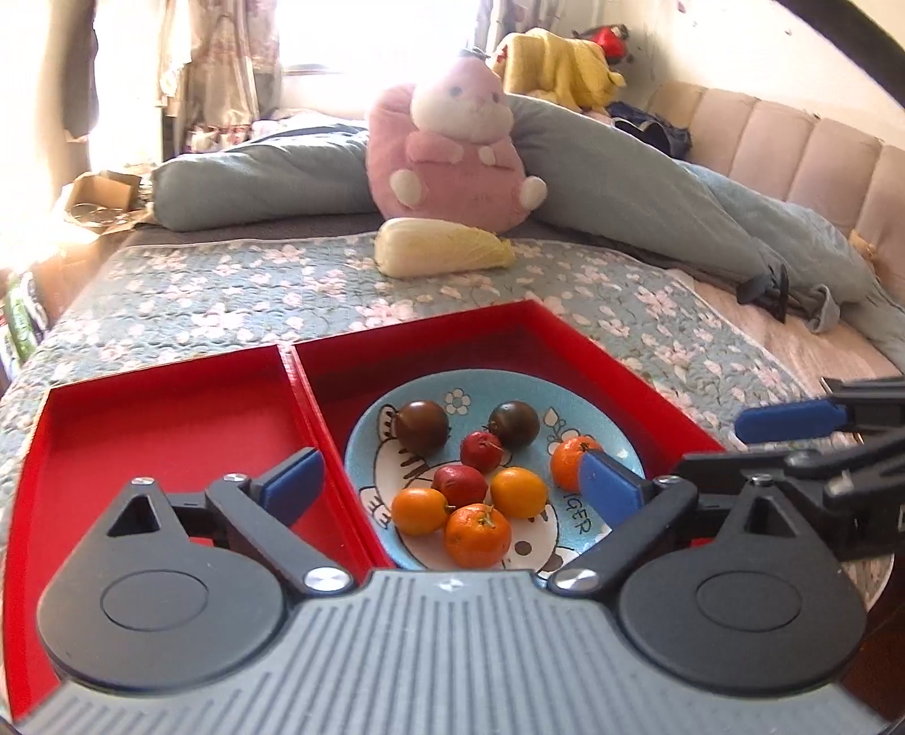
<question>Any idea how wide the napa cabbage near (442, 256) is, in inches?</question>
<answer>Around 3.0 inches across.</answer>
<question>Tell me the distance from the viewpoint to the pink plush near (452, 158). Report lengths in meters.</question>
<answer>Looks like 0.658 meters.</answer>
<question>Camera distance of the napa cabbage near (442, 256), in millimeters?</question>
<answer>The camera is 563 millimeters from the napa cabbage near (442, 256).</answer>
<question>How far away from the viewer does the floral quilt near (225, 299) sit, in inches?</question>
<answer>Close to 18.4 inches.</answer>
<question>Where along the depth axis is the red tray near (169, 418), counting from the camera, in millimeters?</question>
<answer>Close to 291 millimeters.</answer>
